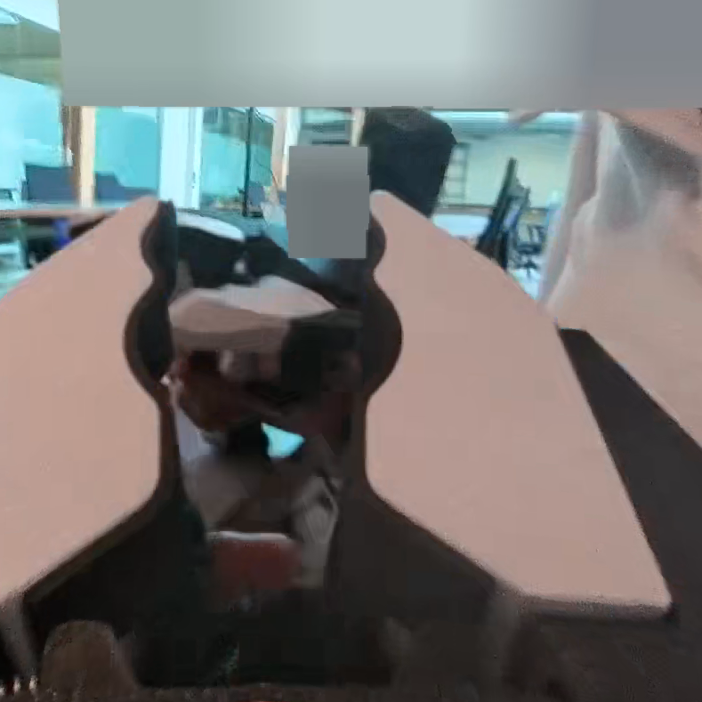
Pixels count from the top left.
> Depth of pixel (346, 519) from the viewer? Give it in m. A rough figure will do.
Its depth is about 0.08 m.
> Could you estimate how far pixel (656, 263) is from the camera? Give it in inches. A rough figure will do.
Close to 10 in.
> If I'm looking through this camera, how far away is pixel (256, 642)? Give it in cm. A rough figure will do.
That's 20 cm.
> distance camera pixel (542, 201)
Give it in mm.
Looks like 4495 mm.
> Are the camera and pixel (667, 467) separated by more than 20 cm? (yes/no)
No.
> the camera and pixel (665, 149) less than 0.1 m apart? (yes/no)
No.
